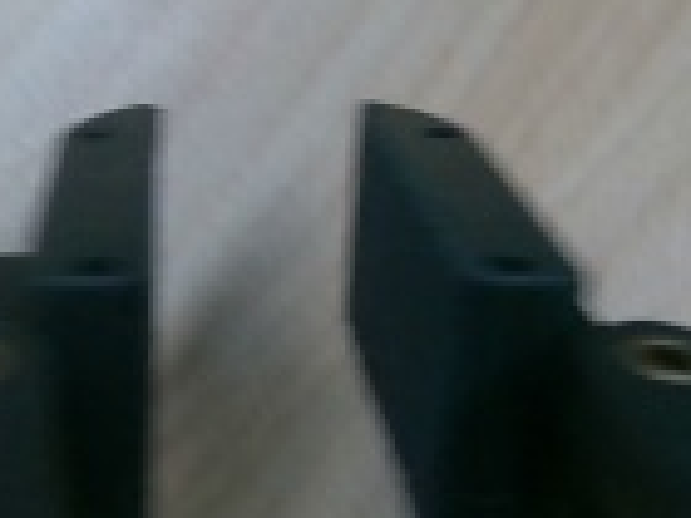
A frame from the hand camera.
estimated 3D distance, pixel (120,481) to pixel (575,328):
3.5 cm.
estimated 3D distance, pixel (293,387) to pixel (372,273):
2.4 cm.
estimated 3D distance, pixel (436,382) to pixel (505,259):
1.1 cm.
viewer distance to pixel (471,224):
8.4 cm.
